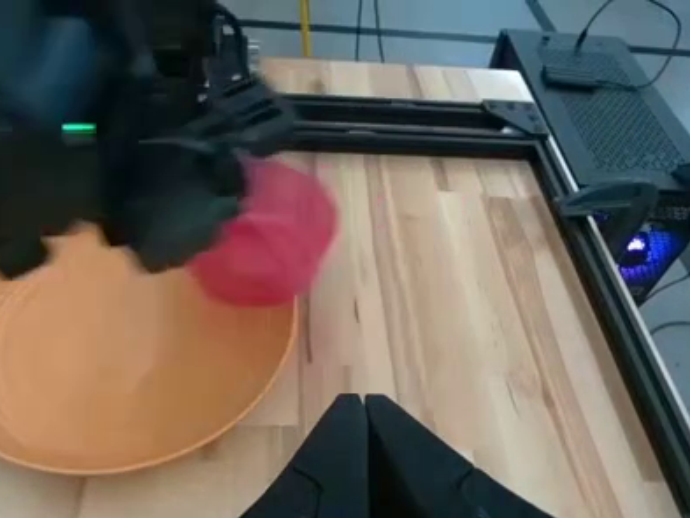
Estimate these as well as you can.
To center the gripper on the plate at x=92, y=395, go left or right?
left

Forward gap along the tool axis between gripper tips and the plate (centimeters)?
24.8 centimetres

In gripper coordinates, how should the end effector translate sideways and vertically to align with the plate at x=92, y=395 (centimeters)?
16.3 centimetres left, 12.7 centimetres down

